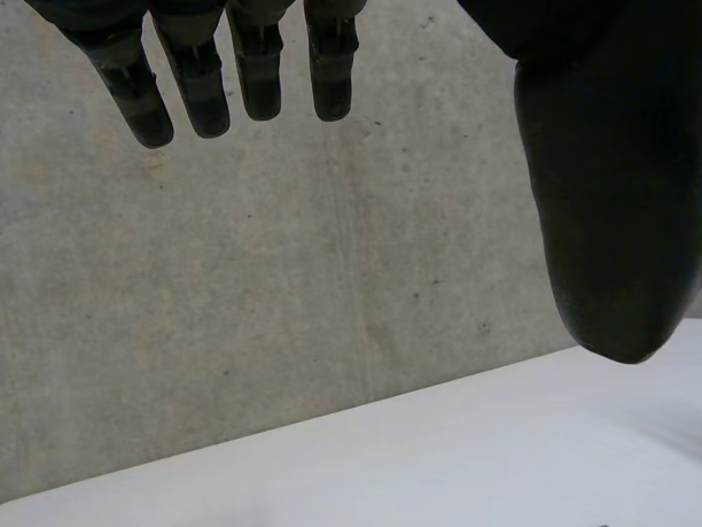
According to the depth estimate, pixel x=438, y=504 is 45 cm from the camera.
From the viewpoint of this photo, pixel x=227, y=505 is 50 cm away.
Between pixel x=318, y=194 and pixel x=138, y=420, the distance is 41 cm.
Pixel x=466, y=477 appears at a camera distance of 48 cm.
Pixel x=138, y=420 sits 62 cm from the camera.
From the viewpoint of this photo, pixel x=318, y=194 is 67 cm away.
